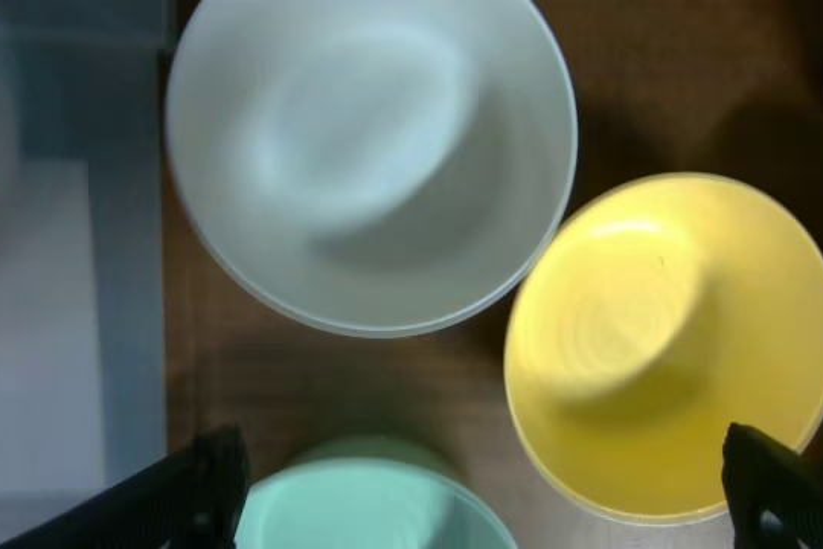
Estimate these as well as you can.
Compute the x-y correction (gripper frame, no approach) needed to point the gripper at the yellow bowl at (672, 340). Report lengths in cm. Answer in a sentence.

Shift 8.6 centimeters to the right and 4.5 centimeters down.

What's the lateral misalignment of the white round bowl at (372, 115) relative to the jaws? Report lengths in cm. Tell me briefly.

Maybe 4.0 centimeters to the left.

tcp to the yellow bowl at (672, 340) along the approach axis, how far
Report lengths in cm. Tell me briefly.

About 11.2 centimeters, forward only.

